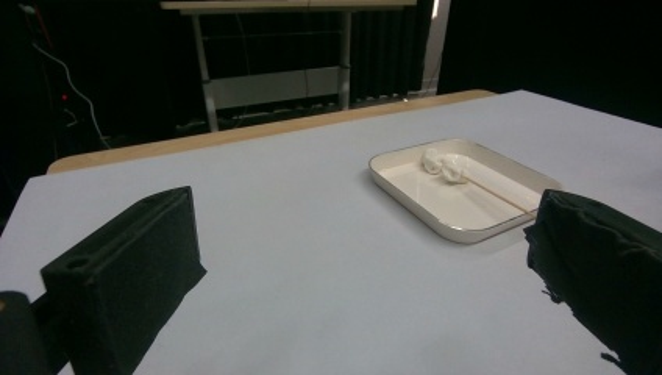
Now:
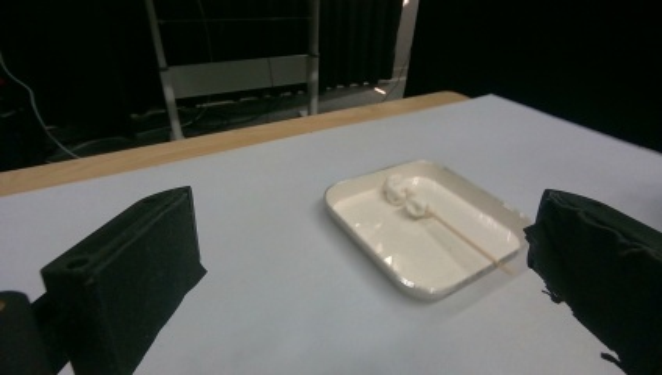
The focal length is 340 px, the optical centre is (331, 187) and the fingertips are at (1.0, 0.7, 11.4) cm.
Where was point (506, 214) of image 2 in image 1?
[536, 179]
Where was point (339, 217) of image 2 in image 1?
[384, 179]
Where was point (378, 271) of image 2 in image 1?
[420, 222]
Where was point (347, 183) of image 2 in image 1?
[388, 156]
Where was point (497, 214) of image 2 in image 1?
[527, 180]
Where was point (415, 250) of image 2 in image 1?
[453, 207]
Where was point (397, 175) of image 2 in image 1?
[433, 149]
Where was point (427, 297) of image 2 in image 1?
[465, 241]
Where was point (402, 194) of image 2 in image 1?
[438, 163]
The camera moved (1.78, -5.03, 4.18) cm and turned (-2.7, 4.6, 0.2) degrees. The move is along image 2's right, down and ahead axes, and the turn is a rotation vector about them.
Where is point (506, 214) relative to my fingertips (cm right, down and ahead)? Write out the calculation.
In image 1: (536, 179)
Lens distortion: small
With the camera's turn undone = (536, 179) rotated by (2.7, -4.6, -0.2) degrees = (501, 163)
Parallax in y = 163 - 214 = -51 px
Pixels from centre = 163 - 187 = -24 px
Depth = (focal length * move down - pixels from centre * move ahead) / parallax = (340 * (-5.03) - (-24) * 4.18) / (-51) = (-1710.2 - (-100.32)) / (-51) = -1609.88 / (-51) = 31.6 cm
Right of the camera = (x - centre x) * depth / focal length = (506 - 331) * 31.6 / 340 = 16.3 cm
Down from the camera = (y - centre y) * depth / focal length = (214 - 187) * 31.6 / 340 = 2.5 cm
Offset = (right, down, depth) - fingertips = (16.3, 2.5, 31.6) - (1.0, 0.7, 11.4) = (15.3, 1.8, 20.2) cm
Between the fingers? no
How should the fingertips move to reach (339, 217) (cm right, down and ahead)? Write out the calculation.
In image 1: (384, 179)
Lens distortion: small
With the camera's turn undone = (384, 179) rotated by (2.7, -4.6, -0.2) degrees = (356, 163)
Parallax in y = 163 - 217 = -54 px
Pixels from centre = 163 - 187 = -24 px
Depth = (focal length * move down - pixels from centre * move ahead) / parallax = (340 * (-5.03) - (-24) * 4.18) / (-54) = (-1710.2 - (-100.32)) / (-54) = -1609.88 / (-54) = 29.8 cm
Right of the camera = (x - centre x) * depth / focal length = (339 - 331) * 29.8 / 340 = 0.7 cm
Down from the camera = (y - centre y) * depth / focal length = (217 - 187) * 29.8 / 340 = 2.6 cm
Offset = (right, down, depth) - fingertips = (0.7, 2.6, 29.8) - (1.0, 0.7, 11.4) = (-0.3, 1.9, 18.4) cm
Between the fingers? no
